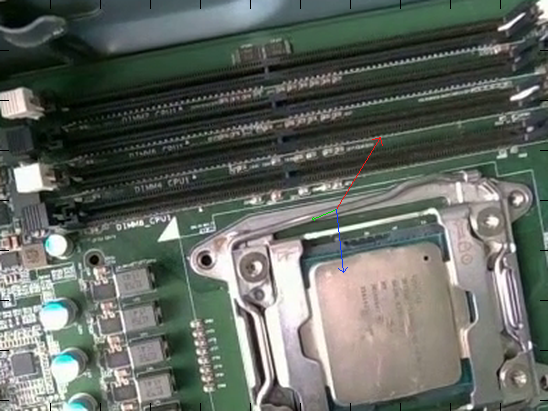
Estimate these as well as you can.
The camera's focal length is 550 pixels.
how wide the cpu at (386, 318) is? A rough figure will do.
around 4 cm
